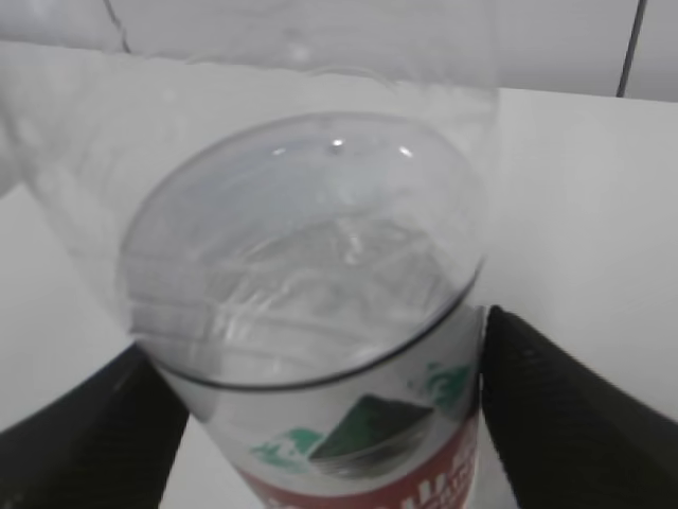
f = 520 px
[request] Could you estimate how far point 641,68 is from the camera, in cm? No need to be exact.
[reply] 31 cm
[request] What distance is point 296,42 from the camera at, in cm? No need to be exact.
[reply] 39 cm
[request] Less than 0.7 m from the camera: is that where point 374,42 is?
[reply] yes
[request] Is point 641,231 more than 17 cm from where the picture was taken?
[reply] yes
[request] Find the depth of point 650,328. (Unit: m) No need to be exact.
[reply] 0.20 m
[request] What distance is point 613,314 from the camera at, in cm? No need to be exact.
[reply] 21 cm
